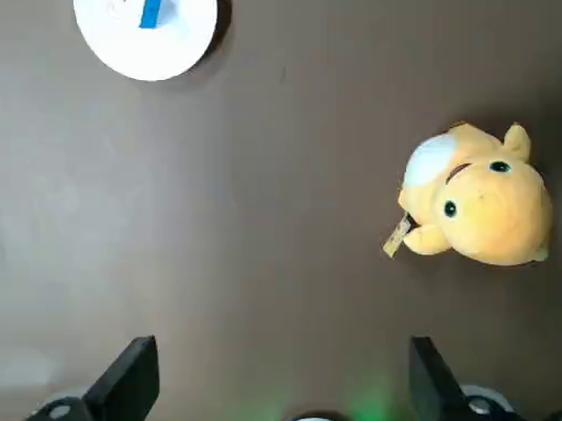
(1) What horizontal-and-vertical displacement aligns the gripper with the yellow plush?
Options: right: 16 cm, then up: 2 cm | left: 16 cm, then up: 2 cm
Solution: right: 16 cm, then up: 2 cm
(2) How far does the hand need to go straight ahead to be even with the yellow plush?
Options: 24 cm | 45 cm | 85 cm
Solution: 24 cm
